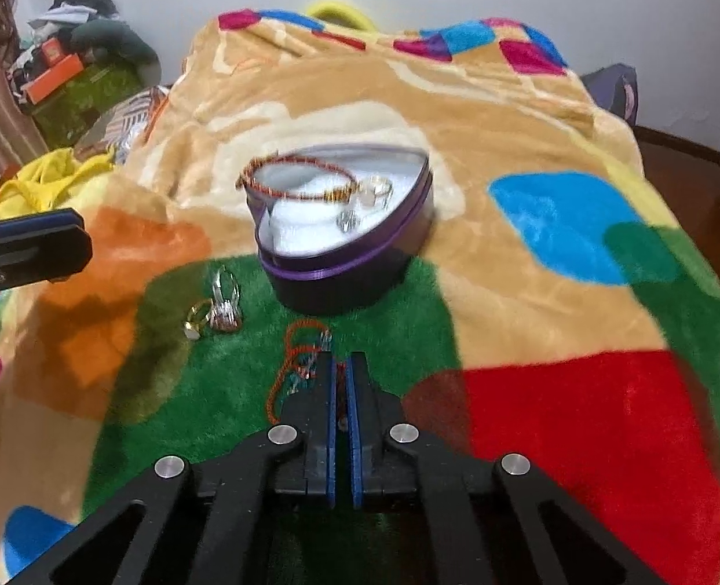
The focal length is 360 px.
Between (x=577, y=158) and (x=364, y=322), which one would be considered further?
(x=577, y=158)

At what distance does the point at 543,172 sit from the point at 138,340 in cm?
26.2

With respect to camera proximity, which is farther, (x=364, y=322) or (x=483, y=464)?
(x=364, y=322)

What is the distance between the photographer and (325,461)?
74 mm

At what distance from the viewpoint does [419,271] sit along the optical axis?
0.161 meters

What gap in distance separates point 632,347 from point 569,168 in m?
0.146

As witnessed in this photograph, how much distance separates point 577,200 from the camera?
0.191m

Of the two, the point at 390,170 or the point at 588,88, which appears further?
the point at 588,88

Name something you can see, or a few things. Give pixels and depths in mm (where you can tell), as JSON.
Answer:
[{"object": "red beaded bracelet", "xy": [287, 194]}, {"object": "red cord necklace", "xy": [296, 356]}, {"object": "purple heart-shaped tin", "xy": [391, 234], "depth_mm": 149}, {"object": "colourful fleece blanket", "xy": [548, 182], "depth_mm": 204}]

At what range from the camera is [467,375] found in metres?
0.130

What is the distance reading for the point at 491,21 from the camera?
53.4 cm

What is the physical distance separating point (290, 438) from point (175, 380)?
89mm

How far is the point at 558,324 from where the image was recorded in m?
0.133

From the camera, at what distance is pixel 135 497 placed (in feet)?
0.171

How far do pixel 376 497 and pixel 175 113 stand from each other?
63.5 cm

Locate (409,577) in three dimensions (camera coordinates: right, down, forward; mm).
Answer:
(18, 91, 87)

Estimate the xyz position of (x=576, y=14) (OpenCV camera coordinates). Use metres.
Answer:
(0.857, -1.025, 0.855)

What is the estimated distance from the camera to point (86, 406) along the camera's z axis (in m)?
0.120
